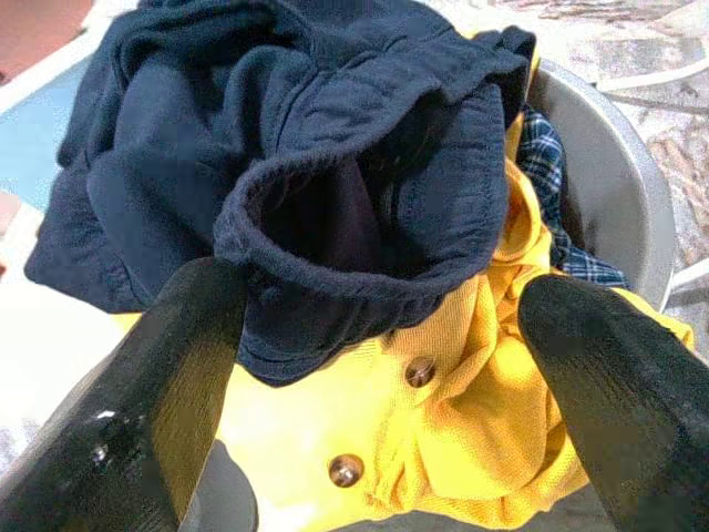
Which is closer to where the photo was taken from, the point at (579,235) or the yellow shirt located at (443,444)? the yellow shirt located at (443,444)
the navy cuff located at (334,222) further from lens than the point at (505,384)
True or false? false
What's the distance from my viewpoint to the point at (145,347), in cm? 7 cm
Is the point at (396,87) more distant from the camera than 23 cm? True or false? false
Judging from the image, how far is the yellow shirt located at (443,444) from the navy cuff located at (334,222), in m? 0.09 m
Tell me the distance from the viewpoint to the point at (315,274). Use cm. 9 cm
